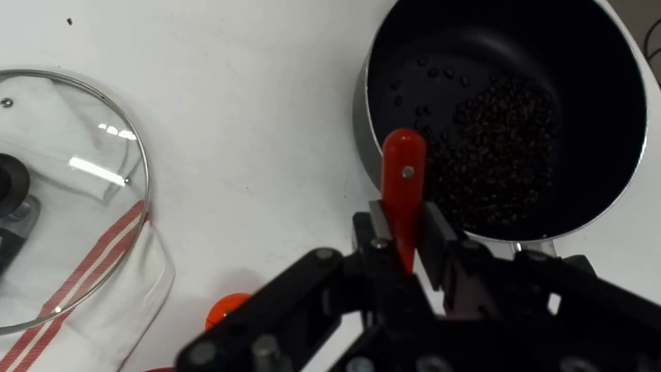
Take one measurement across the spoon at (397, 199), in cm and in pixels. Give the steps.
Real span ~ 1.8 cm
Edges: (381, 199), (422, 201)
Span in pixels = sqrt((422 - 381)**2 + (201 - 199)**2) = 41 px
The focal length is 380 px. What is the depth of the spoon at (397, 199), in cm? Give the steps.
Distance from the camera = focal length * real span / span in pixels = 380 * 1.8 / 41 = 16.7 cm
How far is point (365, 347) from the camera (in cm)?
8.9
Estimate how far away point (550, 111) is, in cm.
41.0
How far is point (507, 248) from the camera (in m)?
0.385
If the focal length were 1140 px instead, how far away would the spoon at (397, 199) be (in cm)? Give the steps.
Distance from the camera = focal length * real span / span in pixels = 1140 * 1.8 / 41 = 50.0 cm
